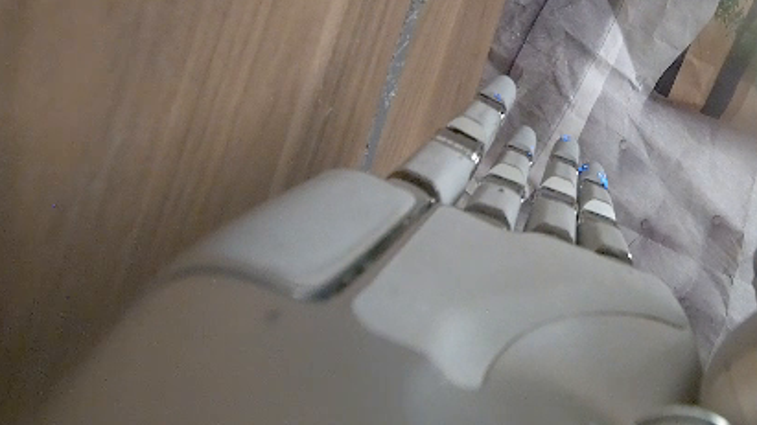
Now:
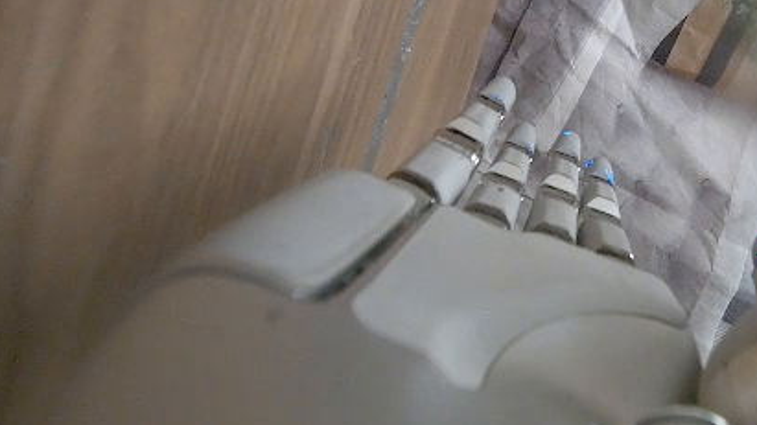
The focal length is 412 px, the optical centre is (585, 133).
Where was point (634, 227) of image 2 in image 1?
[642, 269]
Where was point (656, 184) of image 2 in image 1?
[664, 223]
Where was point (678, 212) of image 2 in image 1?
[688, 252]
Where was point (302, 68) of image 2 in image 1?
[258, 125]
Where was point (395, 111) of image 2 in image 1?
[378, 160]
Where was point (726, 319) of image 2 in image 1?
hidden
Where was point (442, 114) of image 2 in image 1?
hidden
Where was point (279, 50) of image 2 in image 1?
[224, 107]
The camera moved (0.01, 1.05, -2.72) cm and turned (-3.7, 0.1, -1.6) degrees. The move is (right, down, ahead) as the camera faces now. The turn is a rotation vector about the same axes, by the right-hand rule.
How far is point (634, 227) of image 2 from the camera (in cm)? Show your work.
Same point in image 1: (642, 269)
Lens distortion: small, but non-square pixels can throw off triangulation
Depth ~ 57.2 cm
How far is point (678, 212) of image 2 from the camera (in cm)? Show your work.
Same point in image 1: (688, 252)
Lens distortion: small, but non-square pixels can throw off triangulation
Depth ~ 58.2 cm
